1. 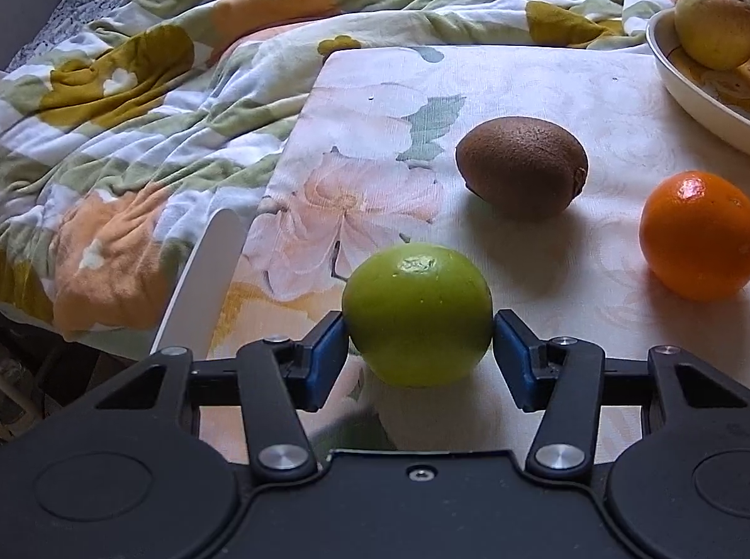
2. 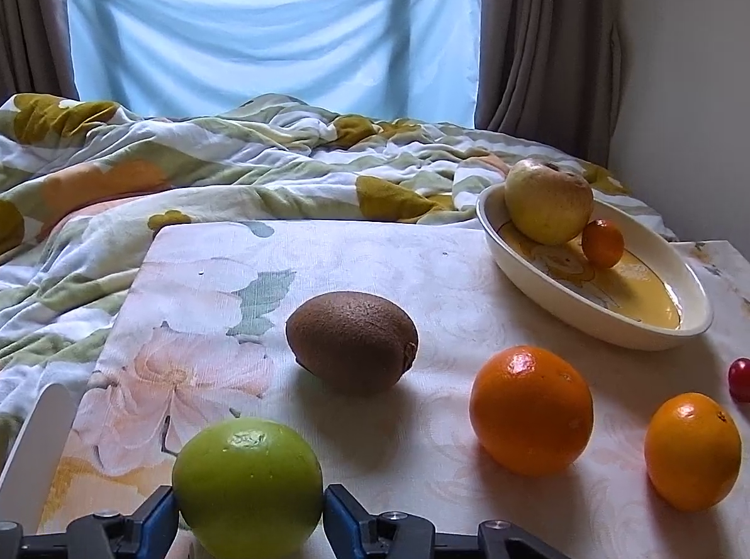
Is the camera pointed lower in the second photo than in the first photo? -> no
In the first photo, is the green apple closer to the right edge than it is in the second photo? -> yes
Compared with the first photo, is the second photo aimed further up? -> yes
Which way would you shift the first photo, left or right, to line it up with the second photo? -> left
